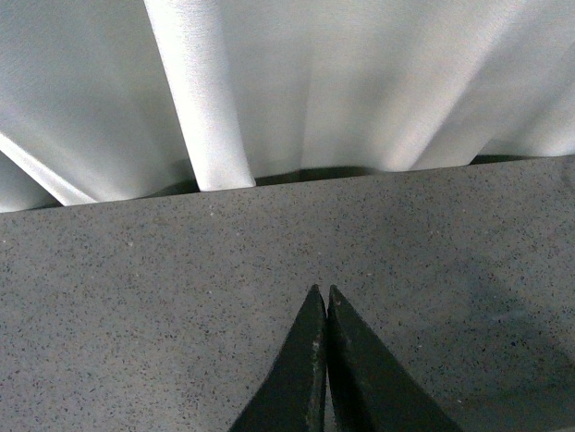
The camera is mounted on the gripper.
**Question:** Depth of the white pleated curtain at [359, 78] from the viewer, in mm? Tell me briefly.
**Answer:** Maybe 292 mm.

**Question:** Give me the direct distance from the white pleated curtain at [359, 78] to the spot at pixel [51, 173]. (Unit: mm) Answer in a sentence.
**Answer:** They're about 253 mm apart.

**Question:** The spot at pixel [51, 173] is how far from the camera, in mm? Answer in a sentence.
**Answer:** I'd say 285 mm.

